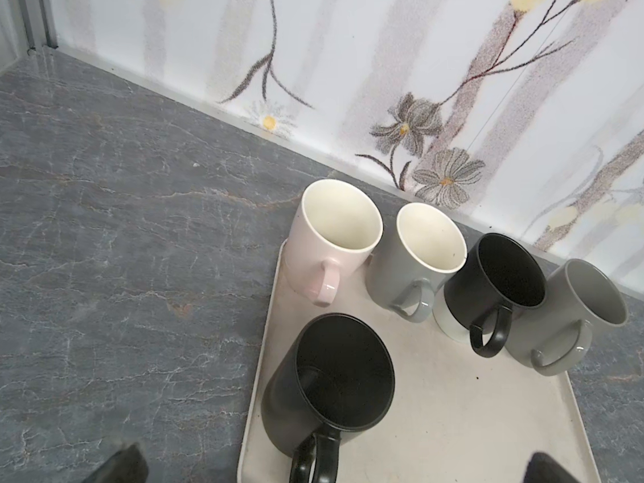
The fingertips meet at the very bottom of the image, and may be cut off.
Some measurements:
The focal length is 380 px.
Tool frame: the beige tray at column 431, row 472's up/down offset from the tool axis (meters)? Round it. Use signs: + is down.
0.24
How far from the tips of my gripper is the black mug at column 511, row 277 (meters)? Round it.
0.39
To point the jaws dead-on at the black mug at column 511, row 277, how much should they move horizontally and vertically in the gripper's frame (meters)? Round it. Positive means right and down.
0.20, 0.13
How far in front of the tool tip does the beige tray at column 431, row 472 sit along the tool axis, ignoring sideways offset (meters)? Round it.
0.16
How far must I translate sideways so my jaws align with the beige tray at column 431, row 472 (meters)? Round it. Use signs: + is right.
0.09
